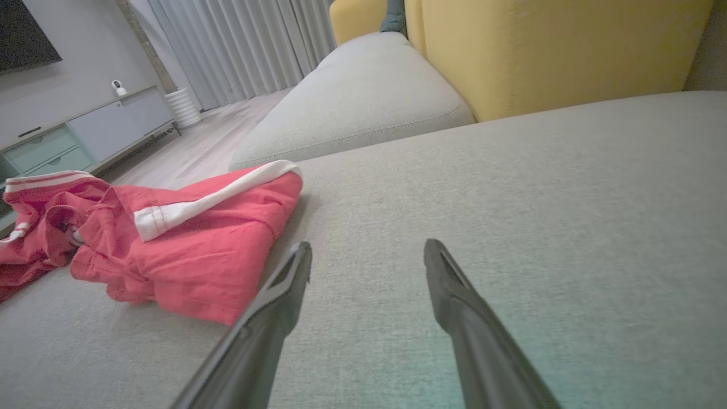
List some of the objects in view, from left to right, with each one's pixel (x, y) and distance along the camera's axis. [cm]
- tv cabinet: [91, 141]; 196.1 cm
- white plant pot: [187, 115]; 302.9 cm
- red cloth garment: [200, 250]; 18.8 cm
- grey curtain: [229, 51]; 329.0 cm
- yellow cushion: [505, 58]; 44.1 cm

